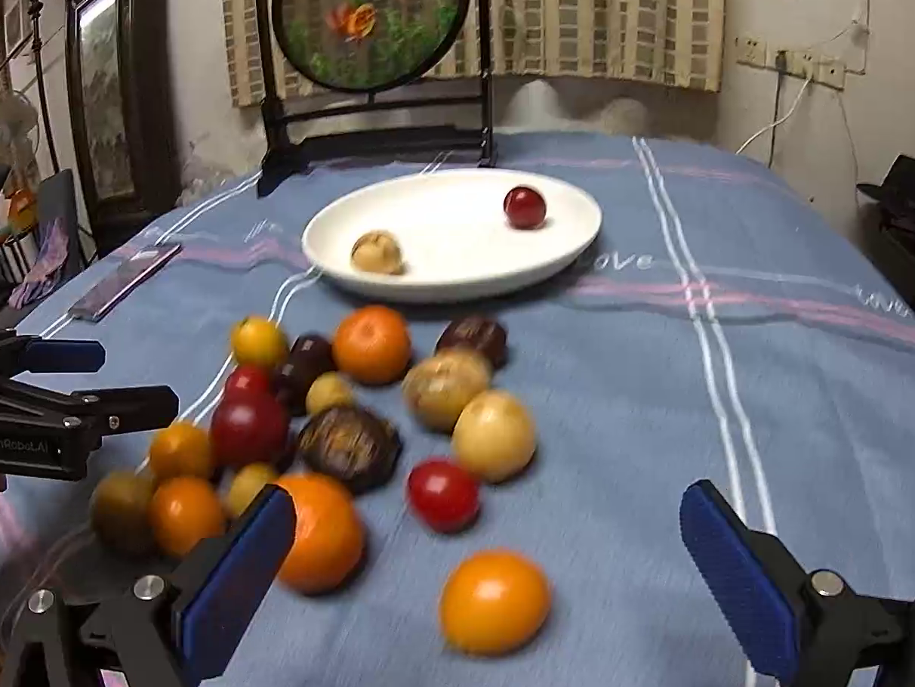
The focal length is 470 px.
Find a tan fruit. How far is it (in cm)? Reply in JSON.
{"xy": [376, 252], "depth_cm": 32.8}
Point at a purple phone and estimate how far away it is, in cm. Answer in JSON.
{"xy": [122, 281], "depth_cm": 39.1}
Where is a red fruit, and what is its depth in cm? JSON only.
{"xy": [523, 205], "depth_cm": 39.3}
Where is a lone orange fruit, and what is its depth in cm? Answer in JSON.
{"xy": [494, 602], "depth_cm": 12.9}
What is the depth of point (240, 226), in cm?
50.3
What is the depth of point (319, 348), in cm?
25.7
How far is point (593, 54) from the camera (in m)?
0.95
